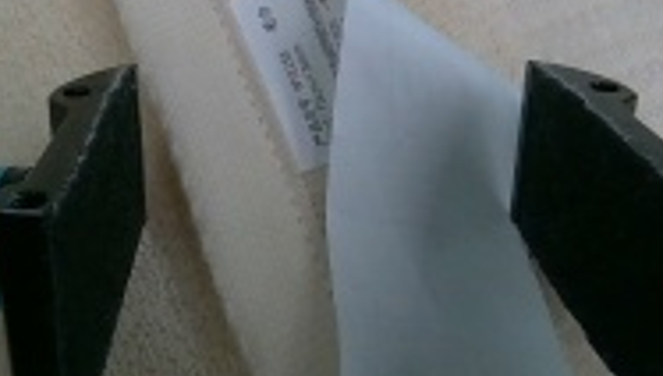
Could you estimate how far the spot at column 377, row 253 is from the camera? 0.097 m
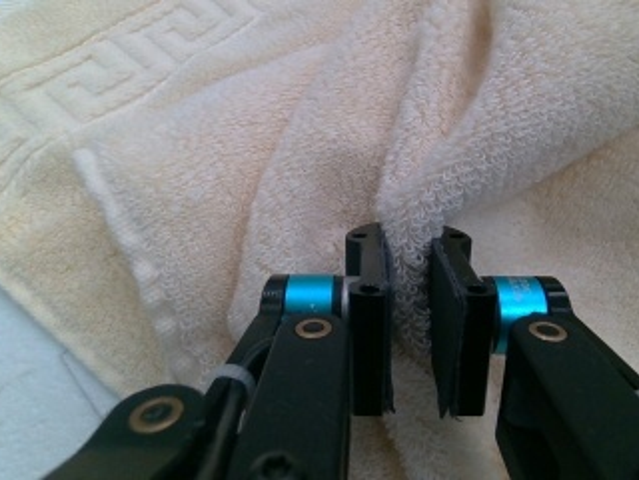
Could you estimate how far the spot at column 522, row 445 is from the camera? 0.066 m
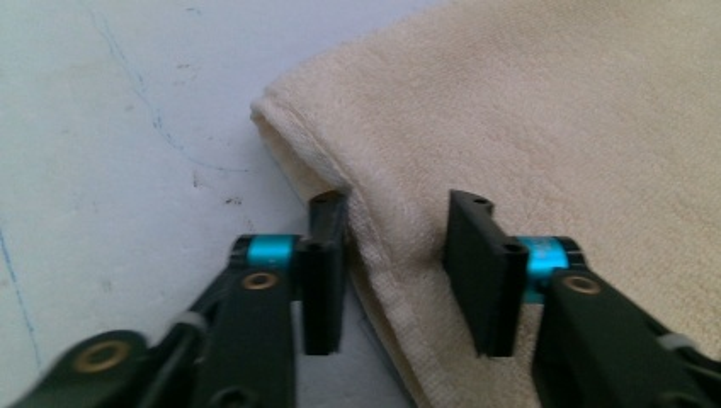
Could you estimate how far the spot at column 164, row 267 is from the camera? 0.106 m
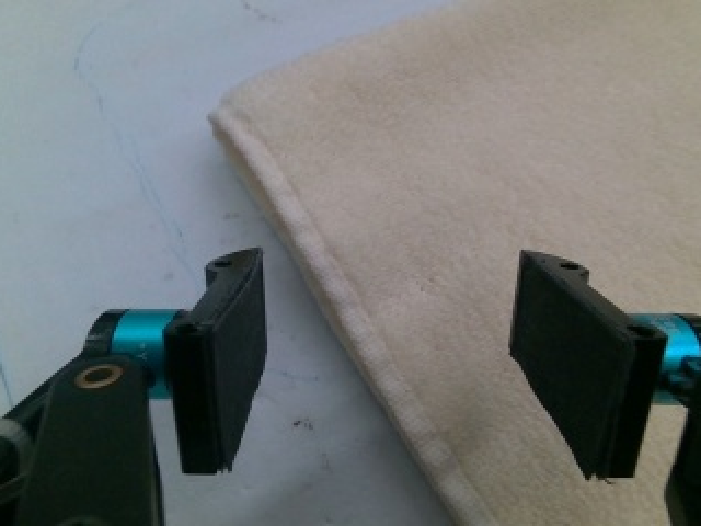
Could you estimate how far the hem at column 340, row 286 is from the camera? 0.129 m
